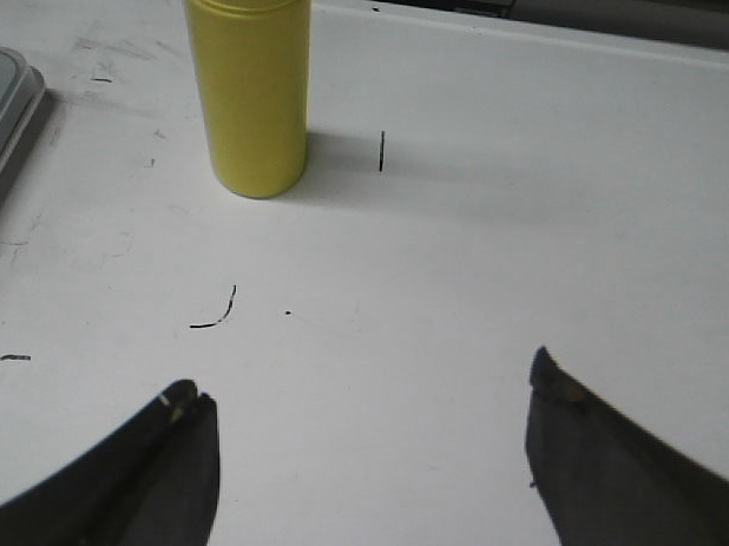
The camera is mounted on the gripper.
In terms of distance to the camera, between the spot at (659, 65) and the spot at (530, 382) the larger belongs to the spot at (659, 65).
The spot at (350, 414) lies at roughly 32.8 centimeters from the camera.
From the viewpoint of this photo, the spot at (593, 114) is 47.0 centimeters away.
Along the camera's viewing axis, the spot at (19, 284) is 34.0 centimeters out.
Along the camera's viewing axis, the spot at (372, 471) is 31.5 centimeters out.
